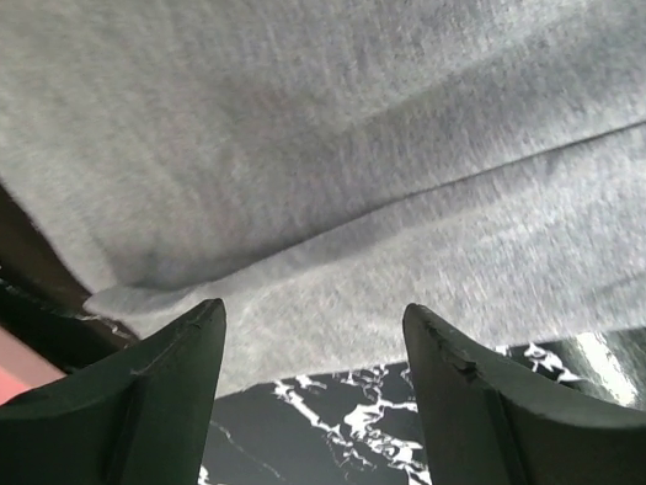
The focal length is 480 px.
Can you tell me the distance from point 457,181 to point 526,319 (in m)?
0.062

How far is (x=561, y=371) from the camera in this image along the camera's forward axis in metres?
0.185

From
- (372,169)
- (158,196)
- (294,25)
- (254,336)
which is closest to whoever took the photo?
(294,25)

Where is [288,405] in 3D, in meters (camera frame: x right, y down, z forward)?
(-0.017, 0.081, 0.237)

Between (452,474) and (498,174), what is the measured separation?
8.4 centimetres

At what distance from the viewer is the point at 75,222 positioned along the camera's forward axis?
18.6 centimetres

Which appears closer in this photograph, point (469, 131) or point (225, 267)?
point (469, 131)

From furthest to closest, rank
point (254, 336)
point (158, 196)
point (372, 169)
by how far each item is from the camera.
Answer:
point (254, 336), point (158, 196), point (372, 169)

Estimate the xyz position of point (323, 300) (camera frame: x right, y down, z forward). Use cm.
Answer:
(0.0, 2.3, 18.8)

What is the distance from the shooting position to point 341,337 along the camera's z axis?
198 mm

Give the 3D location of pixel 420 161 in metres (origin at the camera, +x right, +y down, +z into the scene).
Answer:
(0.029, -0.024, 0.143)

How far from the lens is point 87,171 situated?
171mm

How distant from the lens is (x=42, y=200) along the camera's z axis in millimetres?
183

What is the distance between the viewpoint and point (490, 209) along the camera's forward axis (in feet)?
0.487

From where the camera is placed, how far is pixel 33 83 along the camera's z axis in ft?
0.500

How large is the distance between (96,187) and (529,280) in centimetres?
15.6

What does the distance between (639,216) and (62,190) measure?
0.637ft

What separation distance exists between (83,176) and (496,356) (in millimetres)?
151

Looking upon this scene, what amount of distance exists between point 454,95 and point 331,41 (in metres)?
0.036

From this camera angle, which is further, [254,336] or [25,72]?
[254,336]

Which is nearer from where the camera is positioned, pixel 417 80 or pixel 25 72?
pixel 417 80

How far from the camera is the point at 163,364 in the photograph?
91 millimetres

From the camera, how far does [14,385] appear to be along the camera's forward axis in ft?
0.722
